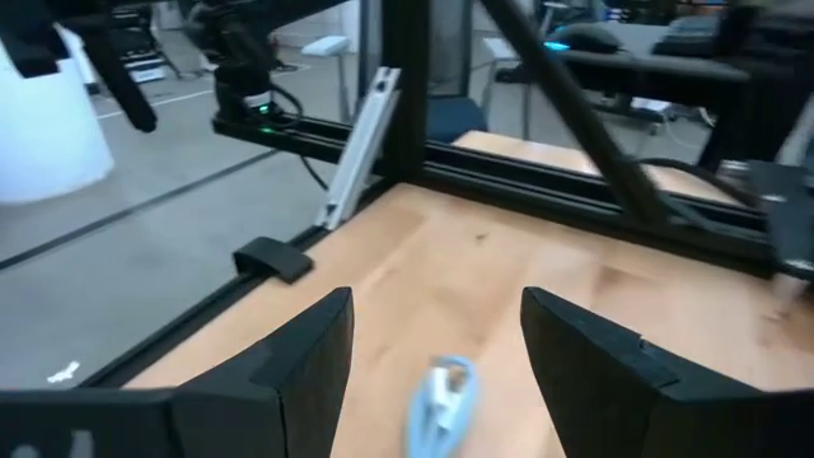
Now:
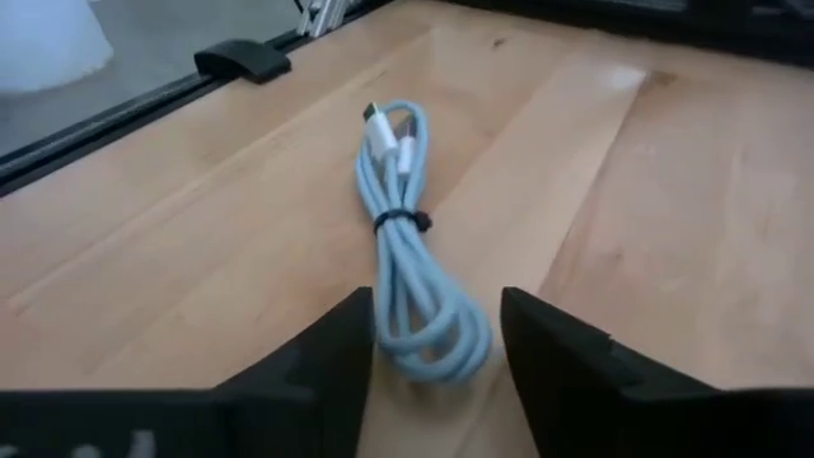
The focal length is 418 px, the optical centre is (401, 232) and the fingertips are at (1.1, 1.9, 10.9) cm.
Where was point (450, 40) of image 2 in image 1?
[442, 233]
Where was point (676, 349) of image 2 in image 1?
out of view
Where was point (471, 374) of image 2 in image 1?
out of view
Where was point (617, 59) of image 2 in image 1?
[575, 253]
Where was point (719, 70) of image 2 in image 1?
[653, 265]
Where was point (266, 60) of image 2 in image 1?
[292, 261]
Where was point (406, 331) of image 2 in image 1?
out of view
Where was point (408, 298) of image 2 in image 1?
out of view
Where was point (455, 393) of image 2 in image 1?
out of view
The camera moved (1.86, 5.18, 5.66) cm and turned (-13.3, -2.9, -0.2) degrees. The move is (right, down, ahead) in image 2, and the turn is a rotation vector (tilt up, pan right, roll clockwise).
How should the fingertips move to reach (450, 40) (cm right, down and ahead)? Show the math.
Same point in image 1: (442, 233)
Lens distortion: small
Corrected for the turn = (442, 233) rotated by (13.3, 2.9, 0.2) degrees = (465, 134)
Shift in y = 134 − 40 = 94 px
Pixels from centre = 134 − 232 = -98 px
Depth = (focal length × move down − pixels from centre × move ahead) ÷ shift = (418 × 5.18 − (-98) × 5.66) ÷ 94 = (2165.24 − (-554.68)) ÷ 94 = 2719.92 ÷ 94 = 28.9 cm
Right of the camera = (x − centre x) × depth ÷ focal length = (450 − 401) × 28.9 ÷ 418 = 3.4 cm
Down from the camera = (y − centre y) × depth ÷ focal length = (40 − 232) × 28.9 ÷ 418 = -13.3 cm
From the fingertips = (right, down, depth) − fingertips = (3.4, -13.3, 28.9) − (1.1, 1.9, 10.9) = (2.3, -15.2, 18.0) cm
Between the fingers? no
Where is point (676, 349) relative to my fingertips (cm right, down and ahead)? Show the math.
Same point in image 1: out of view, so can't triangulate
Depth ≈ 11.9 cm
Right of the camera = (x − centre x) × depth ÷ focal length = (676 − 401) × 11.9 ÷ 418 = 7.8 cm
Down from the camera = (y − centre y) × depth ÷ focal length = (349 − 232) × 11.9 ÷ 418 = 3.3 cm
From the fingertips = (right, down, depth) − fingertips = (7.8, 3.3, 11.9) − (1.1, 1.9, 10.9) = (6.7, 1.4, 1.0) cm
Between the fingers? no
